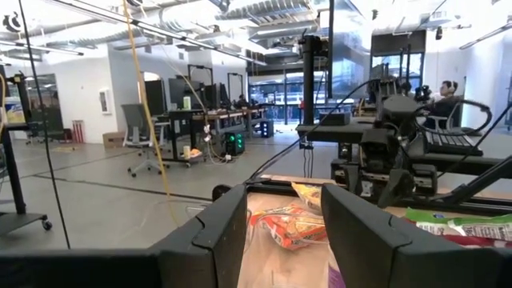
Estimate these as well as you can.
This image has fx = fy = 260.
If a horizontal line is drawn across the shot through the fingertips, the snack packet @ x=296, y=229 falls below it.
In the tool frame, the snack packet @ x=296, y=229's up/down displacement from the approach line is 9.5 inches down.
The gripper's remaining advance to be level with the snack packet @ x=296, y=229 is 11.4 inches.
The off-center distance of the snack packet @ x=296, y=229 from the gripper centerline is 2.3 inches to the right.
